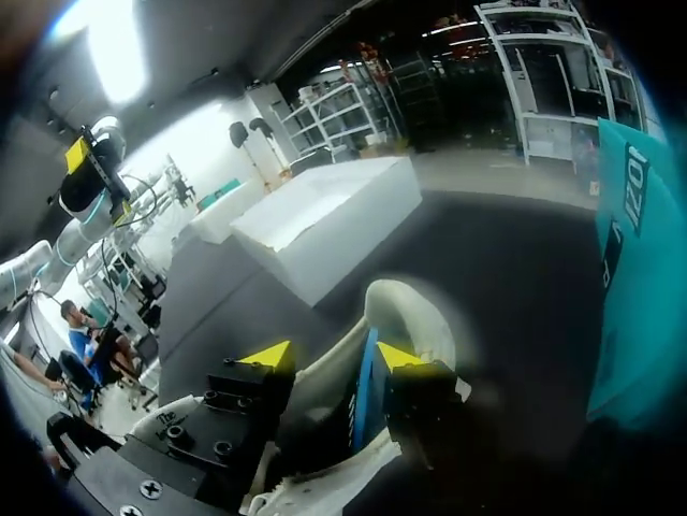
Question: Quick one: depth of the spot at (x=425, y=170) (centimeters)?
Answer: About 249 cm.

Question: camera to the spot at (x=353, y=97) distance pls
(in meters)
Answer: 2.94 m from the camera.

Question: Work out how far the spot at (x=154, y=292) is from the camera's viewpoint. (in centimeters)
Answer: 238 cm, roughly.

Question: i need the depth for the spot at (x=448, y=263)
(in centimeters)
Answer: Looks like 27 cm.

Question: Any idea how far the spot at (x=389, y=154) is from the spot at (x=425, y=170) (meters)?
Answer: They're about 0.69 m apart.

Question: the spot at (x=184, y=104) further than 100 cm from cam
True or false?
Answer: true

